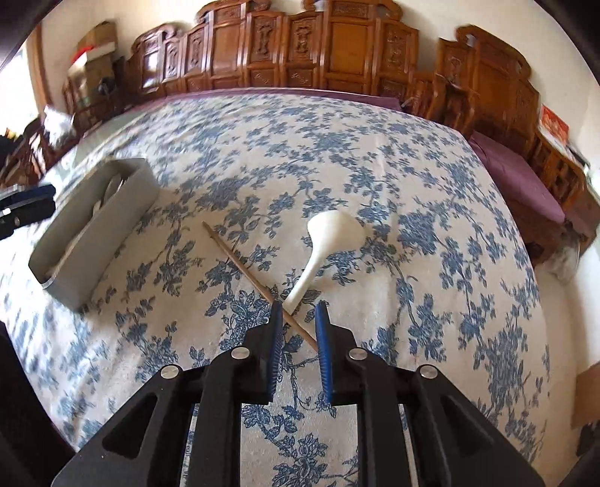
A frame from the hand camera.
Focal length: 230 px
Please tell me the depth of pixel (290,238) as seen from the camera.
21.7 centimetres
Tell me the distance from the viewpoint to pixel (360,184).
27.0 centimetres
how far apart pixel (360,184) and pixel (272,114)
28.8 centimetres
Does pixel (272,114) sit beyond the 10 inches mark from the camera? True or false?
true
